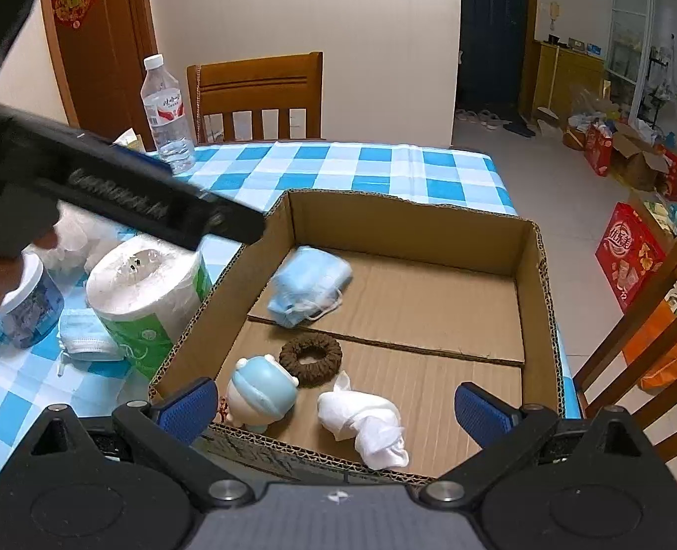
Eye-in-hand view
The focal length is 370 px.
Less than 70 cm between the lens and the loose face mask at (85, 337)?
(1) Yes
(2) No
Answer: (1) Yes
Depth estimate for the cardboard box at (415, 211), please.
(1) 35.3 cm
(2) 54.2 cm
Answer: (1) 35.3 cm
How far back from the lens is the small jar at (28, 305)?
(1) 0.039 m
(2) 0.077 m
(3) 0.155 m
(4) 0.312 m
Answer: (4) 0.312 m
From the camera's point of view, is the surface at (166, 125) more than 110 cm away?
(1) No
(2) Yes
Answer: (1) No
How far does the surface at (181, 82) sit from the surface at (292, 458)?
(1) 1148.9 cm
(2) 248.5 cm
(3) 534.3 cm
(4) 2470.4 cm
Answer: (2) 248.5 cm
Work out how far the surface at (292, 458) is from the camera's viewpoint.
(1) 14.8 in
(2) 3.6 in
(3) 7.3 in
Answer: (3) 7.3 in
